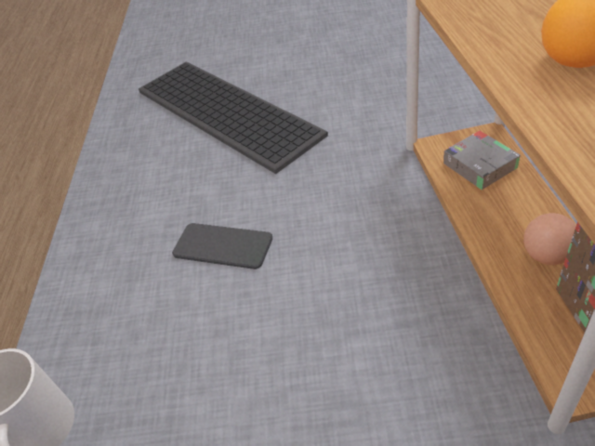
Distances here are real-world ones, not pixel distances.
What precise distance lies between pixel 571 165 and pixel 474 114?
0.529 m

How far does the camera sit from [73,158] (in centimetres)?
265.6

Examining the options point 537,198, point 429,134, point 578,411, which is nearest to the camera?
point 578,411

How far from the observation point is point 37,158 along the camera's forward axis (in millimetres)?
2696

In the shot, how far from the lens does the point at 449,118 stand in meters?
1.005

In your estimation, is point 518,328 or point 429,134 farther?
point 429,134

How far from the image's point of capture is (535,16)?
2.241 feet

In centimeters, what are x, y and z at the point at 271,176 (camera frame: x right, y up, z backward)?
(-4.5, 8.0, -96.2)

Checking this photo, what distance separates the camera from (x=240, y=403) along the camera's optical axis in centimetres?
67.8

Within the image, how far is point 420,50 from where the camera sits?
117.5 cm

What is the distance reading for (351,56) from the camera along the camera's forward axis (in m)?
1.196

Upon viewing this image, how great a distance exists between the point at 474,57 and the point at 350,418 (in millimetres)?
435

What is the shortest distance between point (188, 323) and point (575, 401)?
47.5cm

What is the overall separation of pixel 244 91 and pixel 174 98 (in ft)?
0.475

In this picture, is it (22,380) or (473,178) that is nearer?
(22,380)

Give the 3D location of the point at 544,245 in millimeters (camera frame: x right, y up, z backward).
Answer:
(306, -28, -700)

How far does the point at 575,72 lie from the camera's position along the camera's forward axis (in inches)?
23.38

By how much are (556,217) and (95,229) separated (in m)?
0.693

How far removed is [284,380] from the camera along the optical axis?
69.2 cm

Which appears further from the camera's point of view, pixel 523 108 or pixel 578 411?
pixel 578 411

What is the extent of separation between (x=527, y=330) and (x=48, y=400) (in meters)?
0.565

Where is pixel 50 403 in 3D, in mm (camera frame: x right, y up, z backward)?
(-283, -207, -646)

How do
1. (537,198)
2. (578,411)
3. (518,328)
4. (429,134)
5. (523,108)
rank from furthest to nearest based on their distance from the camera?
(429,134) > (537,198) > (518,328) > (578,411) > (523,108)
